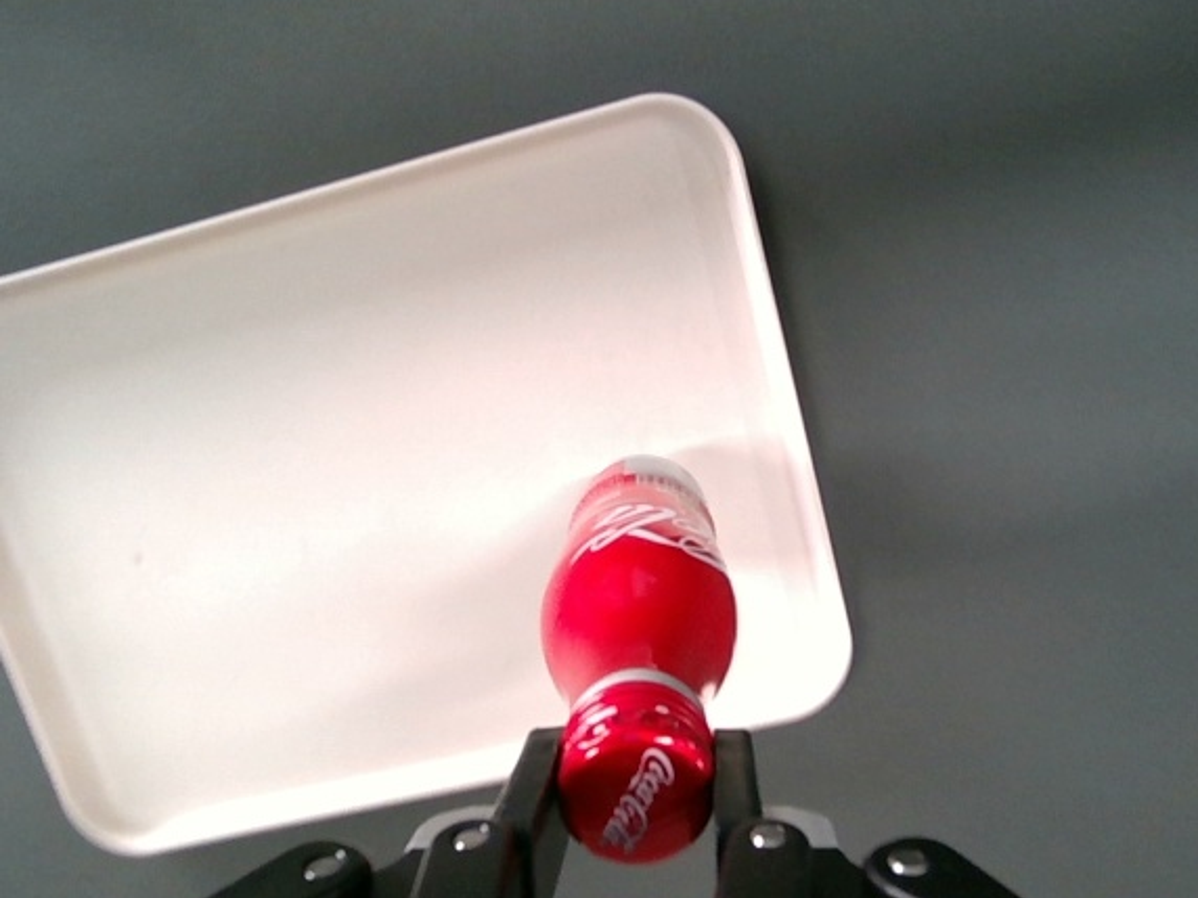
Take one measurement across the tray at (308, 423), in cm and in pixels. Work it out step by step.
Physical size ≈ 27.3 cm
Edges: (321, 188), (458, 788)
Size in the image = √((458 − 321)² + (788 − 188)²) = 615 px
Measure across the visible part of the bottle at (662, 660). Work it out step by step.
Physical size ≈ 4.4 cm
Edges: (546, 653), (728, 665)
Size in the image = √((728 − 546)² + (665 − 653)²) = 182 px
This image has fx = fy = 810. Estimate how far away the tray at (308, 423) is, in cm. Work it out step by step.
Distance from the camera = focal length × physical size / size in the image = 810 × 27.3 / 615 = 36.0 cm
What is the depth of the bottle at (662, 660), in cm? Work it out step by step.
Distance from the camera = focal length × physical size / size in the image = 810 × 4.4 / 182 = 19.6 cm
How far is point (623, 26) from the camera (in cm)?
32.2
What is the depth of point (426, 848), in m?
0.112
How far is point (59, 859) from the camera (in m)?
0.397
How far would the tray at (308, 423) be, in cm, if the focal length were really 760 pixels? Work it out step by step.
Distance from the camera = focal length × physical size / size in the image = 760 × 27.3 / 615 = 33.7 cm
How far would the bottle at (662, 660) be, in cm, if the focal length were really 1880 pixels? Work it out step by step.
Distance from the camera = focal length × physical size / size in the image = 1880 × 4.4 / 182 = 45.5 cm
